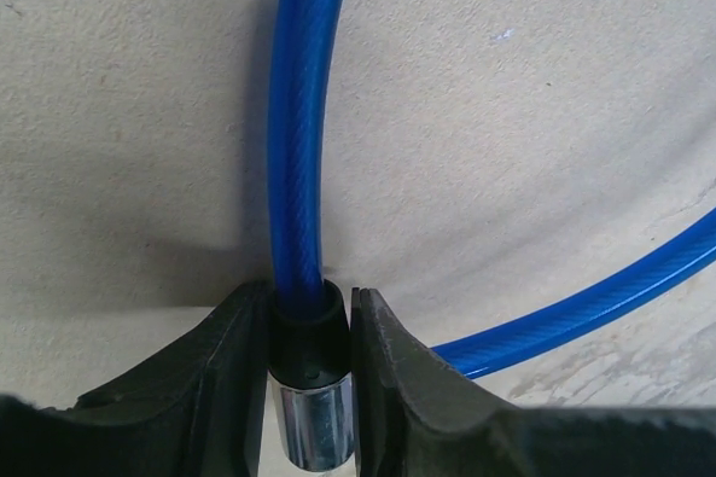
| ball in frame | No. |
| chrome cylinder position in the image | column 314, row 430 |
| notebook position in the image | No notebook in view. |
